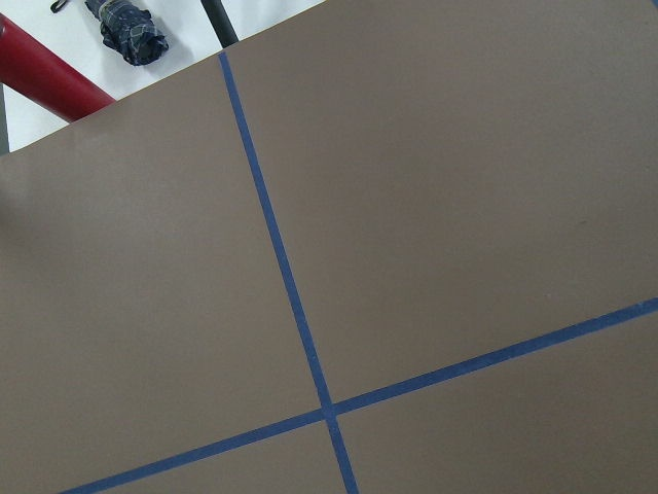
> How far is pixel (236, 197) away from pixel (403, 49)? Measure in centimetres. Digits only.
22.2
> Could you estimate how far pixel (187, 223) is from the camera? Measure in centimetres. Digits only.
49.5
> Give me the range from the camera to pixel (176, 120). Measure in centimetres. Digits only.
52.7
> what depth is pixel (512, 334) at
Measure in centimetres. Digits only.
39.3
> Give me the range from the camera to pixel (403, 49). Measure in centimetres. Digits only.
47.6
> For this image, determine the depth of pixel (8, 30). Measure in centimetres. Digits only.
49.7
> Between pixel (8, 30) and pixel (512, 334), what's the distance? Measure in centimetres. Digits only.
58.1
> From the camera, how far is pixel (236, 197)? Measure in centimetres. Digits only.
48.7
